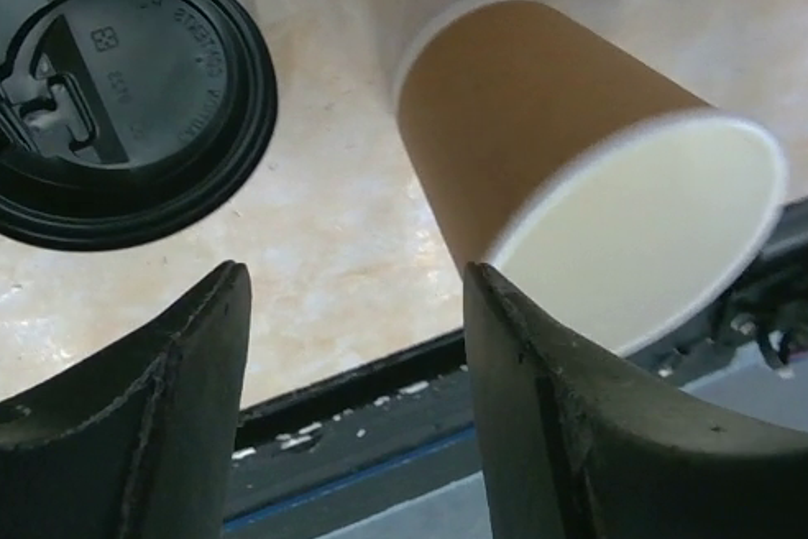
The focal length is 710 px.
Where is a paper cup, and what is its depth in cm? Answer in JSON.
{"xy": [606, 186], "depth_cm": 15.6}
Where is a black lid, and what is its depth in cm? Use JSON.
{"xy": [94, 84], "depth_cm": 19.5}
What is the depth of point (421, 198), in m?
0.27
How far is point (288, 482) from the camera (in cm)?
38.2
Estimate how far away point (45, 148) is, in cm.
19.9
